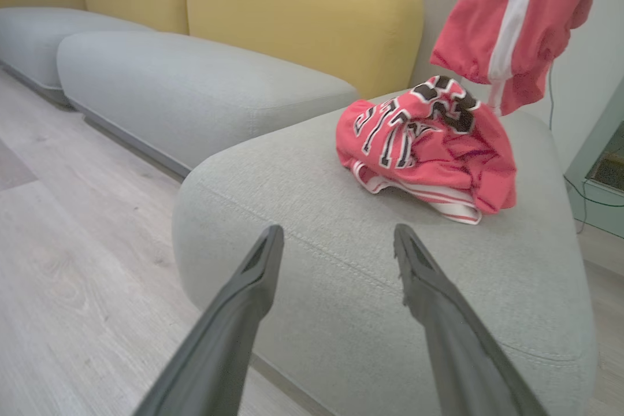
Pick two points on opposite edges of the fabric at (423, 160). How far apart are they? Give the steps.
Actual size ~ 16.9 cm
Opposite edges: (358, 181), (505, 134)
Size in pixels = sqrt((505 - 358)**2 + (181 - 134)**2) = 154 px
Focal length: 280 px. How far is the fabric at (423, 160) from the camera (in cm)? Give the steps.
Depth = focal length * actual size / size in pixels = 280 * 16.9 / 154 = 30.7 cm
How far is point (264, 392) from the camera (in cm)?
47.2
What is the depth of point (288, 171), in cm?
38.7
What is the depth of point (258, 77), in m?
0.806
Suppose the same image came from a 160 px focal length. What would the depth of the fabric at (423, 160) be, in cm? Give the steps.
Depth = focal length * actual size / size in pixels = 160 * 16.9 / 154 = 17.6 cm
